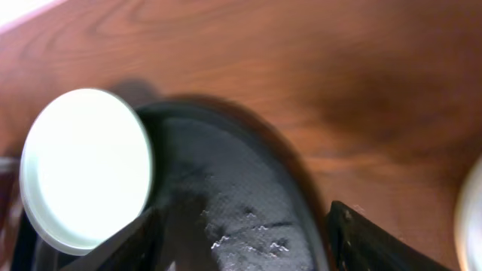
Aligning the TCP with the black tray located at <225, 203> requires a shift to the left.
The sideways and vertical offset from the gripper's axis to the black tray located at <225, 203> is 1.4 centimetres to the left and 8.9 centimetres down.
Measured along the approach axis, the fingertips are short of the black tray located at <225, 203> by 11.7 centimetres.
